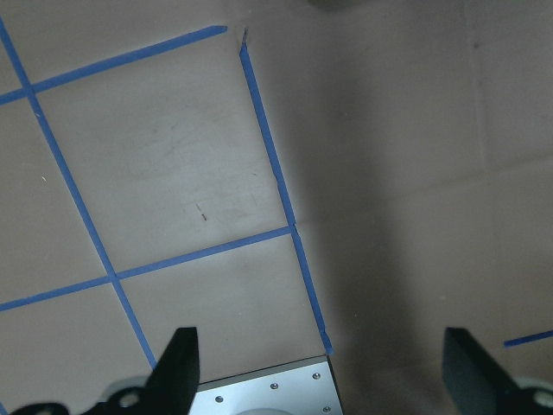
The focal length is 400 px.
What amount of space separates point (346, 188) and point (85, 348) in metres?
0.42

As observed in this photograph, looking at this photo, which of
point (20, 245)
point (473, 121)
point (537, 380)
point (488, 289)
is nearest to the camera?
point (473, 121)

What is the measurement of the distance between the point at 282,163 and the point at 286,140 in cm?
2.8

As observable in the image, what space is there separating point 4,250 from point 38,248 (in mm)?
42

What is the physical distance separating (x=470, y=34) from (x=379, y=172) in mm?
175

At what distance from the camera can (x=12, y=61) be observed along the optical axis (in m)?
0.43

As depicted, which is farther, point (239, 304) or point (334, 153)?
point (239, 304)

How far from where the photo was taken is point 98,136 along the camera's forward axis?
45.8 cm

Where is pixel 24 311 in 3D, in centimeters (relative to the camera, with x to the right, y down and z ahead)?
(-34.4, 13.9, 53.4)

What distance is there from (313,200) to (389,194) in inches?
3.64

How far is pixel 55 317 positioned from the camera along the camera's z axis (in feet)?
1.77

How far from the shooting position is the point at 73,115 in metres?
0.45

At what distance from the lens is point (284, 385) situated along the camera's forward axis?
0.56 metres

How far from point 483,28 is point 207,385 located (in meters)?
0.56

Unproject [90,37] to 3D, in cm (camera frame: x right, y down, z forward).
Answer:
(-20.3, -17.8, 42.3)

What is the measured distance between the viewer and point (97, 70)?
0.43m

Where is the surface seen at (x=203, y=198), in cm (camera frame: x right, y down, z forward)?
(-9.6, -1.0, 48.6)

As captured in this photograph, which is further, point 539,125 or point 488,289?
point 488,289

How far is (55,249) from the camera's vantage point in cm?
50.5

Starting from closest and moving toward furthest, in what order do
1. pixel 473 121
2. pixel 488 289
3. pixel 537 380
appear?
1. pixel 473 121
2. pixel 488 289
3. pixel 537 380

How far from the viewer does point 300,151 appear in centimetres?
47.0

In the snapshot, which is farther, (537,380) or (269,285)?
(537,380)

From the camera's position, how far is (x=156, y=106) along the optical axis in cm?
44.9
